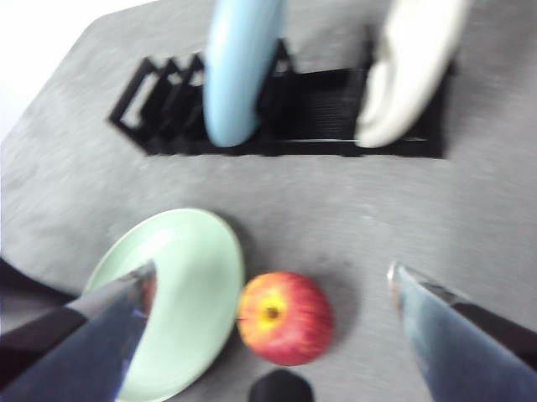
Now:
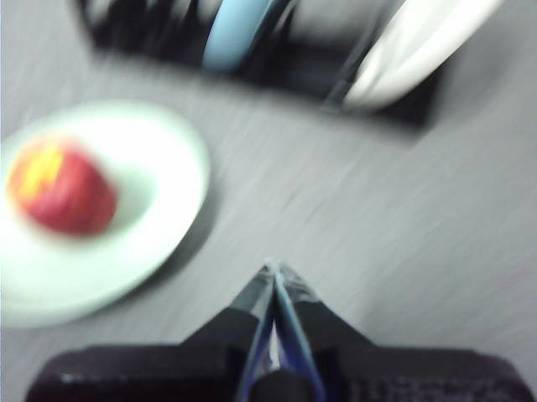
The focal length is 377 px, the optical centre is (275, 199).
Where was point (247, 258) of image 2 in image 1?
hidden
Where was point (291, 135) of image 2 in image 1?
[317, 189]
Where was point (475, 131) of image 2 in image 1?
[512, 127]
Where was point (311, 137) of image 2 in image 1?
[336, 186]
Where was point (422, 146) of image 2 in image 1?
[452, 165]
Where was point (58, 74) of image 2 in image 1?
[125, 185]
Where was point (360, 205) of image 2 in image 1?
[394, 253]
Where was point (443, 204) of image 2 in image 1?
[484, 232]
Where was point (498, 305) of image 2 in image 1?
out of view
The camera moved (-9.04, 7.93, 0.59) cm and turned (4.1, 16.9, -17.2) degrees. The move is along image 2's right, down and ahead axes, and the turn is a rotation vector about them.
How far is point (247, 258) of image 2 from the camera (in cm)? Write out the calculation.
In image 1: hidden, so can't triangulate
Estimated depth ≈ 29.9 cm
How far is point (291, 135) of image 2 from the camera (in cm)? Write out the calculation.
In image 1: (317, 189)
Lens distortion: small
Without the rotation = (317, 189) rotated by (-4.1, -16.9, 17.2) degrees = (203, 212)
Shift in x = 203 − 291 = -88 px
Pixels from centre = 203 − 275 = -72 px
Depth = (focal length × move right − pixels from centre × move ahead) / shift = (377 × (-9.04) − (-72) × 0.59) / (-88) = (-3408.08 − (-42.48)) / (-88) = -3365.6 / (-88) = 38.2 cm
